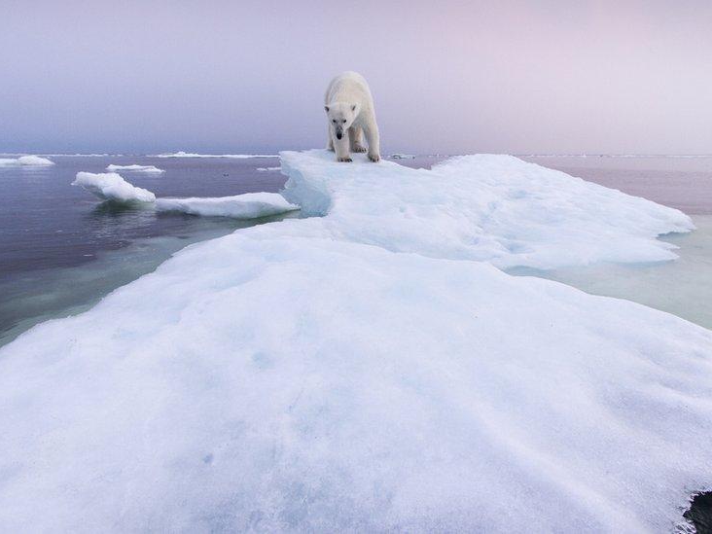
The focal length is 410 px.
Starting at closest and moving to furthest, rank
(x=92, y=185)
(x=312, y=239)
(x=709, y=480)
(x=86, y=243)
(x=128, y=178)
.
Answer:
(x=709, y=480) → (x=312, y=239) → (x=86, y=243) → (x=92, y=185) → (x=128, y=178)

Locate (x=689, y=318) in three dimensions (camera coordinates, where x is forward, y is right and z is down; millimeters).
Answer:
(3977, 3313, 510)

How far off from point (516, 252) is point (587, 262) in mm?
974

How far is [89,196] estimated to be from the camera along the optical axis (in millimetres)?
17882

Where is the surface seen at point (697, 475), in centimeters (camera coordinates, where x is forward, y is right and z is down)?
(190, 163, 99)

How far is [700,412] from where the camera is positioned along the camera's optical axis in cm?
224

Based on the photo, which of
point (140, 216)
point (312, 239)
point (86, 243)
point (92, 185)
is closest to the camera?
point (312, 239)

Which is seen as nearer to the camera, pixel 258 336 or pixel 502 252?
pixel 258 336

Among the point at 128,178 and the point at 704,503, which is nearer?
the point at 704,503

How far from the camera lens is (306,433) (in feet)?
6.28

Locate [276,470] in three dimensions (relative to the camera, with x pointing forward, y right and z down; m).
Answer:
(1.78, -0.34, 0.89)

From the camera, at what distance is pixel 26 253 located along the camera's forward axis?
768cm

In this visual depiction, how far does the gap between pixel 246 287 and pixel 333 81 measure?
29.5 feet

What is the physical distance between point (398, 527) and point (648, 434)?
145 centimetres

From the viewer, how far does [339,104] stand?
881 centimetres

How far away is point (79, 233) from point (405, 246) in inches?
317

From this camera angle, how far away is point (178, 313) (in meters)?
2.88

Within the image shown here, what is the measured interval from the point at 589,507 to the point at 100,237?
10046 millimetres

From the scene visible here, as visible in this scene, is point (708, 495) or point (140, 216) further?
point (140, 216)

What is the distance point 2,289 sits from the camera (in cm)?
551

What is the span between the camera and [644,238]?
7.41m

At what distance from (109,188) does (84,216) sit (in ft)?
5.27

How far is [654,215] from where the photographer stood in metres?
9.48
